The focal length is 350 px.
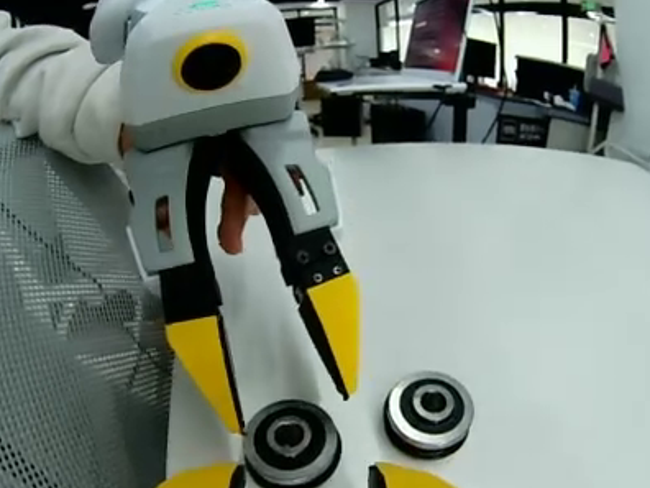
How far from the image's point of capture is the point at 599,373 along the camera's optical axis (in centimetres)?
16.3

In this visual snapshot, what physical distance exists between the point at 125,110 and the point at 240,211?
0.086 meters

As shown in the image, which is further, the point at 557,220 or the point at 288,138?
the point at 557,220

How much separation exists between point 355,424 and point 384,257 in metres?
0.153

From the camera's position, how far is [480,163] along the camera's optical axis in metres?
0.510

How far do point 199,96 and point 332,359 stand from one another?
0.383ft

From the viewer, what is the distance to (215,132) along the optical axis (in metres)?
0.146

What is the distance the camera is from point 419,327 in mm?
211

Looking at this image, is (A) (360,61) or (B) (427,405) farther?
(A) (360,61)

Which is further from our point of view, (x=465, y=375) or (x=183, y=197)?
(x=465, y=375)

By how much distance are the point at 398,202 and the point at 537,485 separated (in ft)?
0.993

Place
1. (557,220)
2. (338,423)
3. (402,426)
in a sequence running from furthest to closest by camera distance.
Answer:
1. (557,220)
2. (338,423)
3. (402,426)

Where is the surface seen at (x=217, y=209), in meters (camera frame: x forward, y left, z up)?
(0.379, 0.120, 0.041)

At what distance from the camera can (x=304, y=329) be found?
0.700 feet

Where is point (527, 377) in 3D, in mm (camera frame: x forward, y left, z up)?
(170, -122, -74)

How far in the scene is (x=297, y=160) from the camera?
155mm

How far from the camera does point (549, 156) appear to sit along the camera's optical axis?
23.54 inches

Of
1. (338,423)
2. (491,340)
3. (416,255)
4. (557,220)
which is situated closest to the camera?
(338,423)

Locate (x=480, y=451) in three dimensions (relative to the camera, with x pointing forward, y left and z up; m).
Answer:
(0.135, -0.077, -0.097)

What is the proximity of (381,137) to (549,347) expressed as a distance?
2040 millimetres

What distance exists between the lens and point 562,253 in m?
0.285

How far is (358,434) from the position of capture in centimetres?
14.9

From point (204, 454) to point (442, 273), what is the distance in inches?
8.19
